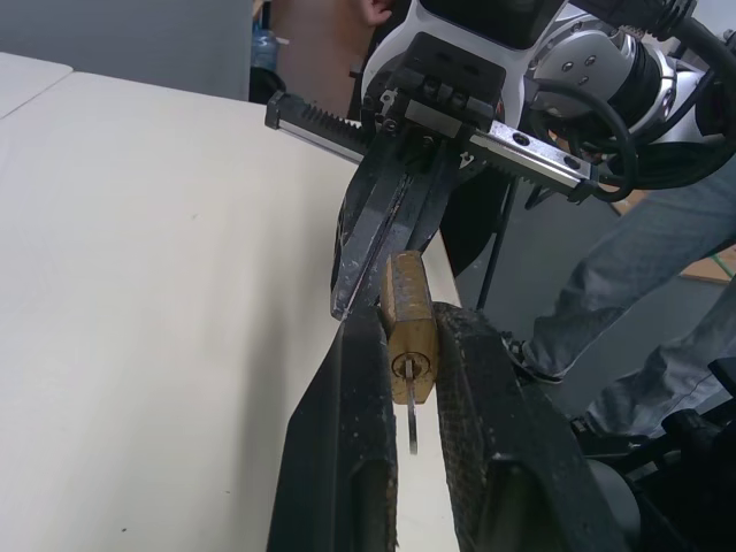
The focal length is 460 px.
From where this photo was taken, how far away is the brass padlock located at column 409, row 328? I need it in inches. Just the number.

3.4

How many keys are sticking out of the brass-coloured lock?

There is one key sticking out of it.

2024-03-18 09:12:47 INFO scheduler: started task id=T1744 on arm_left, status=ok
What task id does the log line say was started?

The log line gives the task id as T1744.

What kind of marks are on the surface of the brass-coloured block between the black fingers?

Dark scuffs and worn patches

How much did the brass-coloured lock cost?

I can't tell its price from the photo.

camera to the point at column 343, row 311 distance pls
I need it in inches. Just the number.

4.8

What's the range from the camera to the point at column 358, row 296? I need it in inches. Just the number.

4.8

